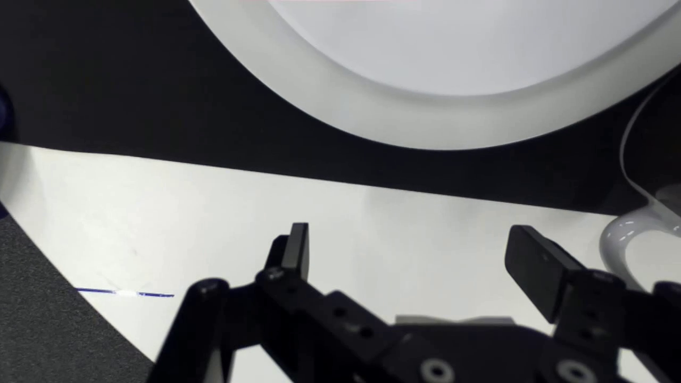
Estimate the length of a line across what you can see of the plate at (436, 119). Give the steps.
True size ≈ 17.1 cm
Edges: (254, 75), (663, 75)
Size in pixels = 663 - 254 = 409 px
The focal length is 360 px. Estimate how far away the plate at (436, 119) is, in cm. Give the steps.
Depth = focal length × true size / size in pixels = 360 × 17.1 / 409 = 15.1 cm
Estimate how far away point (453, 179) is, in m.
0.206
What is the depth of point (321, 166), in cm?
20.1
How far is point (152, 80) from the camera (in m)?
0.176
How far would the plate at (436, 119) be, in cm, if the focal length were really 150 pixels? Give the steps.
Depth = focal length × true size / size in pixels = 150 × 17.1 / 409 = 6.3 cm
